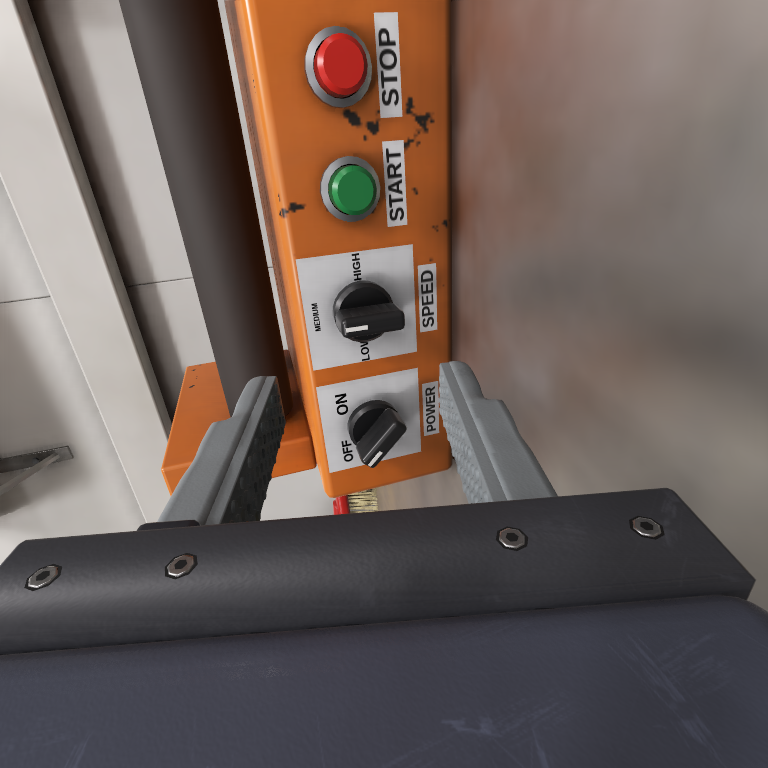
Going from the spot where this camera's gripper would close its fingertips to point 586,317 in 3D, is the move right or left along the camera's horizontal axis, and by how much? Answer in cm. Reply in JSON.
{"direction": "right", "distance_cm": 8.1}

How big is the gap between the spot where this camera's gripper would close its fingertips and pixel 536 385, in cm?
8.6

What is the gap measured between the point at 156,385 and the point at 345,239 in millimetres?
592

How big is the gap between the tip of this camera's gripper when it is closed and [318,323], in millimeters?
100

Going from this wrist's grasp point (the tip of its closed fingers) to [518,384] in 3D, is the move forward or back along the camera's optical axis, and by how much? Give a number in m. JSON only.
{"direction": "forward", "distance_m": 0.054}

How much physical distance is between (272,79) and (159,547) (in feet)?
0.67

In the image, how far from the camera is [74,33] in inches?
20.89

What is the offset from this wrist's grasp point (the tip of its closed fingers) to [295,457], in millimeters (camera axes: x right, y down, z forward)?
(-57, 51, 170)

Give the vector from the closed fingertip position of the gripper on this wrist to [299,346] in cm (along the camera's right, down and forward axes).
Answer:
(-4.1, -2.5, 10.1)

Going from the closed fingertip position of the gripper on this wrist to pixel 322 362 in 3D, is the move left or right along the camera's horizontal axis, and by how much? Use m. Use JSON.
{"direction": "left", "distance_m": 0.027}

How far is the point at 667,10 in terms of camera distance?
112 millimetres

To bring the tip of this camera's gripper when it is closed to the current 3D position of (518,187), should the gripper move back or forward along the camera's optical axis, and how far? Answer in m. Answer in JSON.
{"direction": "forward", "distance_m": 0.023}

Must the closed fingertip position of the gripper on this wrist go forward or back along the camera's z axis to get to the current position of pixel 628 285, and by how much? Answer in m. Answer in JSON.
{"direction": "back", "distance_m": 0.023}

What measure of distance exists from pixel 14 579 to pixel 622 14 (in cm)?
18.7

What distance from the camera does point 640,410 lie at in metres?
0.15

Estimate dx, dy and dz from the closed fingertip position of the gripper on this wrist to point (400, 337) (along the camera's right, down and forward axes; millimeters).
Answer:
(18, -31, 107)

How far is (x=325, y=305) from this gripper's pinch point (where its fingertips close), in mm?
100

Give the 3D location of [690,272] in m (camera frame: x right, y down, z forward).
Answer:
(0.081, -0.029, 0.120)

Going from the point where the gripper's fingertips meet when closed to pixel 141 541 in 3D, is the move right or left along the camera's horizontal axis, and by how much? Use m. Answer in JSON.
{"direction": "left", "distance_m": 0.031}

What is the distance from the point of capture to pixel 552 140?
0.16 meters
